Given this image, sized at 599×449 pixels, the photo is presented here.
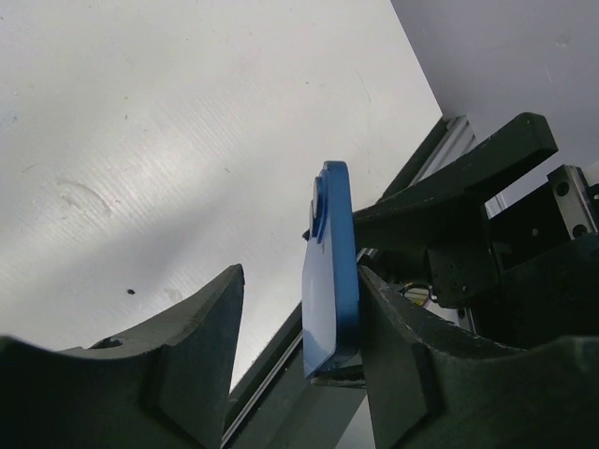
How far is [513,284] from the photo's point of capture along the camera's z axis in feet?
0.557

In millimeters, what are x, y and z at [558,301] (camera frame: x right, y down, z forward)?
(105, 29, 149)

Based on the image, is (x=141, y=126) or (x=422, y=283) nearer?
(x=141, y=126)

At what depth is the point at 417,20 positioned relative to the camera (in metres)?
0.575

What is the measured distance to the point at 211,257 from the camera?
35.7cm

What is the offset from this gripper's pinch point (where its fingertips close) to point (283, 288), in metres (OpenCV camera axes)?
(-0.019, 0.047, 0.258)

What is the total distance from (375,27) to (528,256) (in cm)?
44.0

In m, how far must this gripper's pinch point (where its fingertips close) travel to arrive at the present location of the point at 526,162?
0.108

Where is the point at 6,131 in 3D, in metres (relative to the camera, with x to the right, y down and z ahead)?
(-0.214, -0.072, 0.263)

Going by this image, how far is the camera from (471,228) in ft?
0.648

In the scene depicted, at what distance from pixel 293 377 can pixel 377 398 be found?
1.093ft

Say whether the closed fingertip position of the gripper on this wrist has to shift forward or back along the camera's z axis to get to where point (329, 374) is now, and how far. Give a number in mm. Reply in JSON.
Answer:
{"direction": "forward", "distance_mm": 22}

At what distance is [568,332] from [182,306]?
147mm

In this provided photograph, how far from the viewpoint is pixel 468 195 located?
0.566 ft

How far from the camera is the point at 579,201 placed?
0.500ft

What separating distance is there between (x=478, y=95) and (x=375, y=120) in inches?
9.11

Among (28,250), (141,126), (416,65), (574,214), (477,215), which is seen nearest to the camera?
(574,214)

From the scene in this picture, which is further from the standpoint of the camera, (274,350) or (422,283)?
(422,283)

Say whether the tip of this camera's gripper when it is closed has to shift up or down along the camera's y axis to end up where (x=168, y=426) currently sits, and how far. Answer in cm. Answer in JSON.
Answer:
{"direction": "down", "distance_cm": 2.0}

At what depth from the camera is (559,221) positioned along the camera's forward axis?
0.168 m

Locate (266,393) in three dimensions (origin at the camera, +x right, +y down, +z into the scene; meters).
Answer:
(-0.038, 0.175, 0.392)

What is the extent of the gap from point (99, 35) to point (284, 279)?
0.284 metres

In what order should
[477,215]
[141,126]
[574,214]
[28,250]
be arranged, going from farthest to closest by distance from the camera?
[141,126] > [28,250] > [477,215] > [574,214]

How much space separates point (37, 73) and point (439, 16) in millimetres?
540

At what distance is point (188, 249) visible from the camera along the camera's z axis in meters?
0.344

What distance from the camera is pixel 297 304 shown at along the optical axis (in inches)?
16.49
